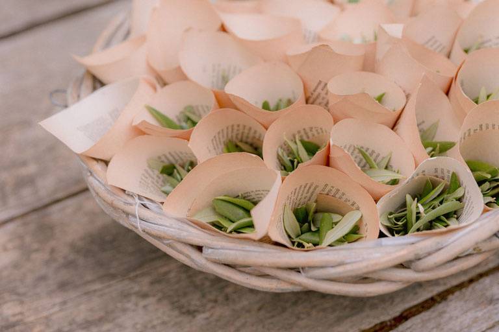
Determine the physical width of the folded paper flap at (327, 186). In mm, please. About 61 millimeters.
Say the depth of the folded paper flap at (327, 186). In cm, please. It's roughly 50.8 centimeters from the lens.
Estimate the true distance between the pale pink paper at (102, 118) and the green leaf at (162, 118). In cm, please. About 4.8 centimeters, straight-line.
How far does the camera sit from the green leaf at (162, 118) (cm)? The green leaf at (162, 118) sits about 57.2 centimeters away.
